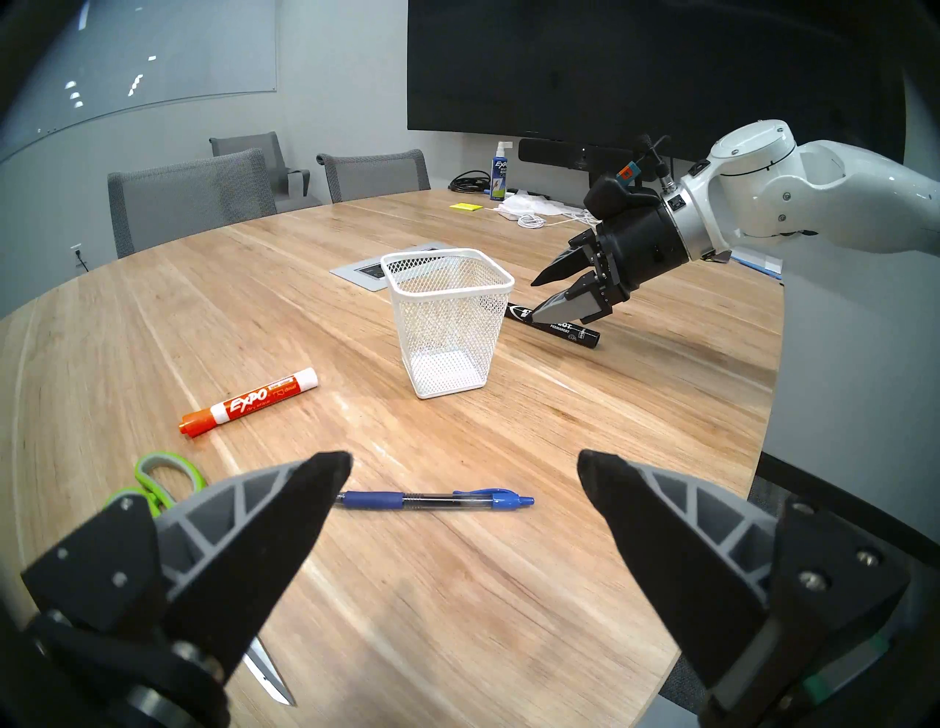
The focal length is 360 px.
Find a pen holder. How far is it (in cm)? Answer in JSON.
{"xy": [448, 297], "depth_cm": 26.1}
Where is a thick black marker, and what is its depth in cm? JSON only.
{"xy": [572, 332], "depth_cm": 42.3}
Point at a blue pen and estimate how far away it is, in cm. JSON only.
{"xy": [497, 499], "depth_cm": 23.4}
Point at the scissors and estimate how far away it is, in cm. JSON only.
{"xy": [266, 673], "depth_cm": 14.4}
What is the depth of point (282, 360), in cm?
36.5
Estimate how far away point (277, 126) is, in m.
2.163
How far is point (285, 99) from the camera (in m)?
2.006
